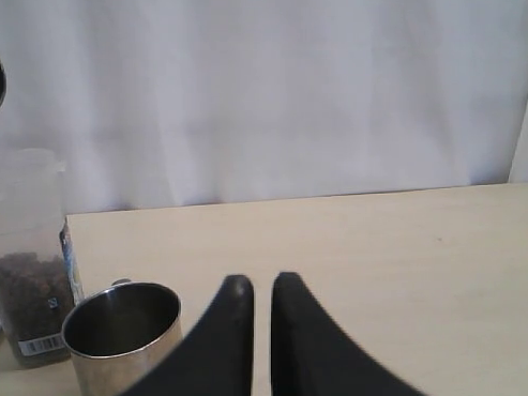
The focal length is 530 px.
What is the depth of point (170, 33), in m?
0.625
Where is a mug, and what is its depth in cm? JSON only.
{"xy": [120, 333], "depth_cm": 42.2}
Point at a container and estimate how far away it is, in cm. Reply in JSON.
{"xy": [3, 192], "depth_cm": 39.0}
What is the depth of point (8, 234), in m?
0.403
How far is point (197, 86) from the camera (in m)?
0.655
